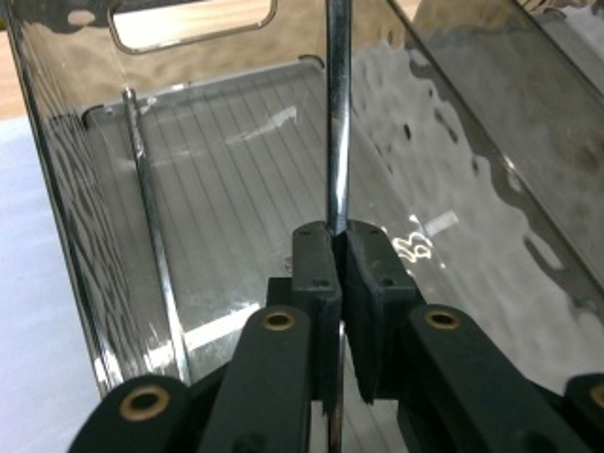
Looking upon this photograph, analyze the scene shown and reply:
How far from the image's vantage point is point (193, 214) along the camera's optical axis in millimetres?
209

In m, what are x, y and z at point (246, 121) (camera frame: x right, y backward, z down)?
(-0.032, -0.239, -0.061)

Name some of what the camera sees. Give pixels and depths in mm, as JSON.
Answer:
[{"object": "metal rod", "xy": [336, 114], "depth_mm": 90}]

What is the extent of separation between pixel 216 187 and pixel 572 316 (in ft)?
0.55

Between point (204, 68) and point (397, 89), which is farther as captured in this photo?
point (204, 68)

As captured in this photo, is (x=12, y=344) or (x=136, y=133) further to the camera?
(x=136, y=133)

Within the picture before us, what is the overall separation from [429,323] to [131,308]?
0.14 m

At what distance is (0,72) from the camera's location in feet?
0.85

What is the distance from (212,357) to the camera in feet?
0.59

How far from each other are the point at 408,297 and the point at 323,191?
0.509 feet

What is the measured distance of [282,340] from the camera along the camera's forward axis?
0.06m

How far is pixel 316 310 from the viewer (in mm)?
73

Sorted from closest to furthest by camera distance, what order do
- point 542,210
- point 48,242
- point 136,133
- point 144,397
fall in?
point 144,397
point 542,210
point 48,242
point 136,133

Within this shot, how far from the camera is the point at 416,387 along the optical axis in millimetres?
69

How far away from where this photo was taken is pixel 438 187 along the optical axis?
0.640ft

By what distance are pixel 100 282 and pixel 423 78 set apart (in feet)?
0.51

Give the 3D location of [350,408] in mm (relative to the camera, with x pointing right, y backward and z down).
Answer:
(21, -178, 79)

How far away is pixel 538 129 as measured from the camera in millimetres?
207
